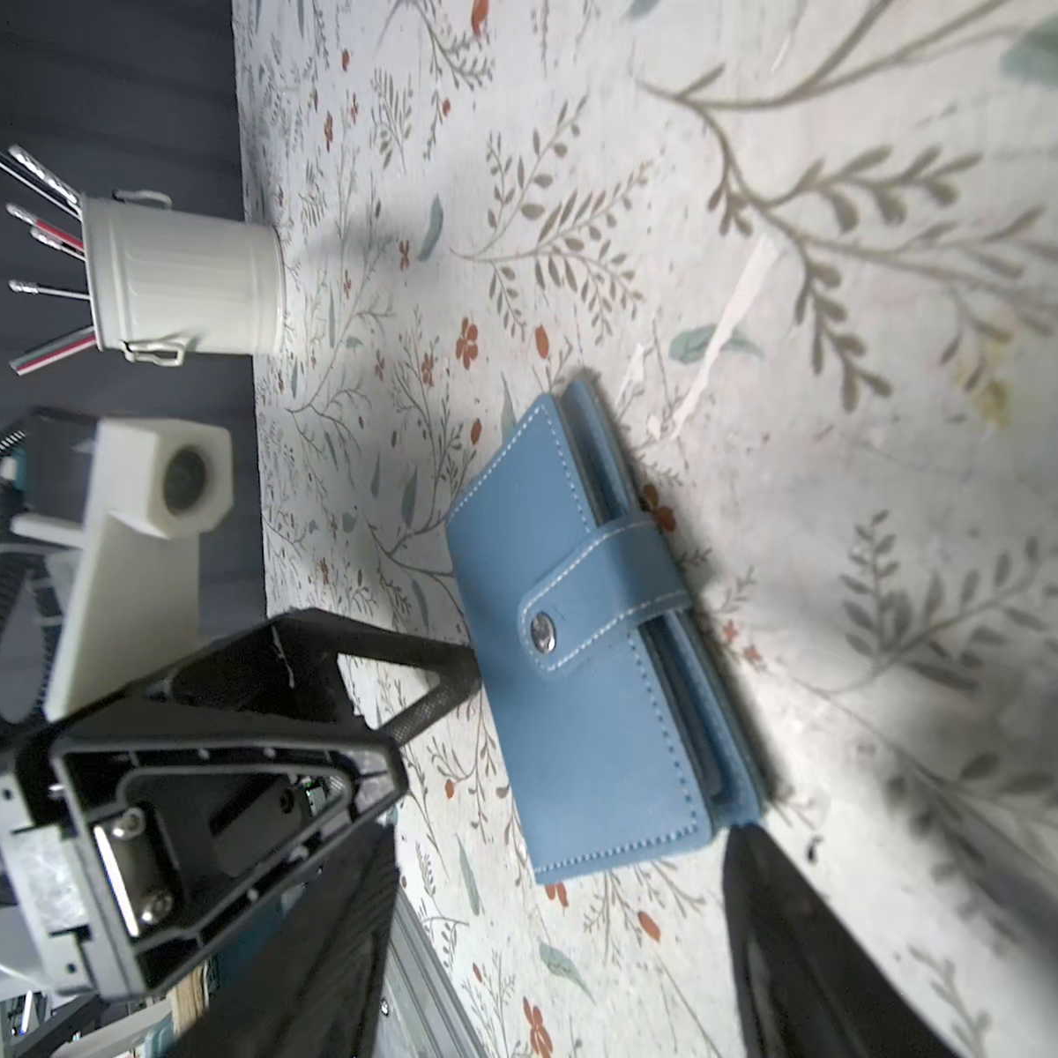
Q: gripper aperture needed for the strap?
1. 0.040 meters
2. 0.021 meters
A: 2. 0.021 meters
